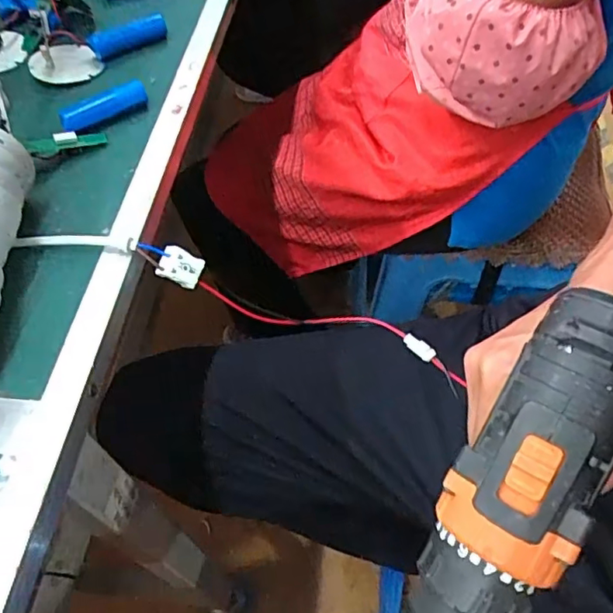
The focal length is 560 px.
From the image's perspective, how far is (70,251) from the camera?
0.361 meters

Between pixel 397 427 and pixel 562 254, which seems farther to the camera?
pixel 562 254

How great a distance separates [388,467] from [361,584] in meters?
0.575

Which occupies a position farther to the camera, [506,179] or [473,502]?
[506,179]

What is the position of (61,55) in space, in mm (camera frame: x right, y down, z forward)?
(-217, -222, 493)

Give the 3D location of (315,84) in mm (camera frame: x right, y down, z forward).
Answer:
(12, -300, 754)

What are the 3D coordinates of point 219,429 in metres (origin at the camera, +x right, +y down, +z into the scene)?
(-0.070, 0.100, 0.453)

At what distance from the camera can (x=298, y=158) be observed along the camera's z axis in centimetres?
67.1

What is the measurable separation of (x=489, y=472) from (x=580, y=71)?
340 mm

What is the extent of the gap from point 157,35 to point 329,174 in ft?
0.745

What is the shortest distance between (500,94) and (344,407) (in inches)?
10.73

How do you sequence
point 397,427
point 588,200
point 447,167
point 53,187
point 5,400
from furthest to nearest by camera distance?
1. point 588,200
2. point 447,167
3. point 397,427
4. point 53,187
5. point 5,400

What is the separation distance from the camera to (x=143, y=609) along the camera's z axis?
0.846m

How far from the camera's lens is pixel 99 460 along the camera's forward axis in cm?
37.6

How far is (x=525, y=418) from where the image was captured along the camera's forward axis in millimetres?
218

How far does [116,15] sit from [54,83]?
5.79 inches

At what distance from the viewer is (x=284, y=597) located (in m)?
0.927

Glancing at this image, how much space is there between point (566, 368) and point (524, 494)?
0.051 m

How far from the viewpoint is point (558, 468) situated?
0.207 metres

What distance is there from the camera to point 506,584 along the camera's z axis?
21.2 centimetres

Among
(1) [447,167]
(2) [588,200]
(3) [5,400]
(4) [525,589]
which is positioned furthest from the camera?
(2) [588,200]

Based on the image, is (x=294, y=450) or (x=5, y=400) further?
(x=294, y=450)

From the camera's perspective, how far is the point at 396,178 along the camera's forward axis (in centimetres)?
58.6
